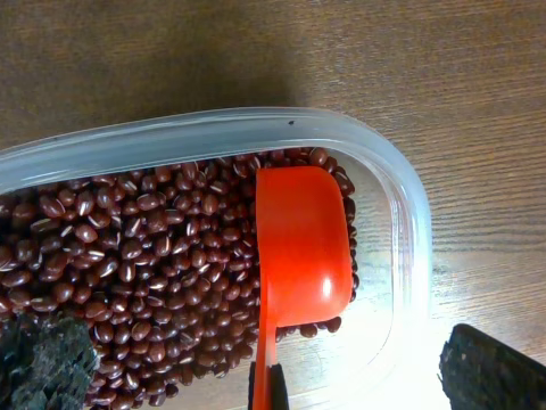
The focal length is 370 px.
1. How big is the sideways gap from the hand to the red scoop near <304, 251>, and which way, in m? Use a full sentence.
The horizontal offset in the image from the tool tip to the red scoop near <304, 251> is 0.010m right.
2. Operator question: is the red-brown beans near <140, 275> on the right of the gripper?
no
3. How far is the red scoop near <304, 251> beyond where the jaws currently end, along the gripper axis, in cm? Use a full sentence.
Looking down the gripper's axis, the fingertips are behind the red scoop near <304, 251> by 3.1cm.
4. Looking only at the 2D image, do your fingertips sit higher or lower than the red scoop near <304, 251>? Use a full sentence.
In the 2D image, the fingertips appear lower than the red scoop near <304, 251>.
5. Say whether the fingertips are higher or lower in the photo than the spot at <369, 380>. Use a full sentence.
In the photo, the fingertips appear higher than the spot at <369, 380>.
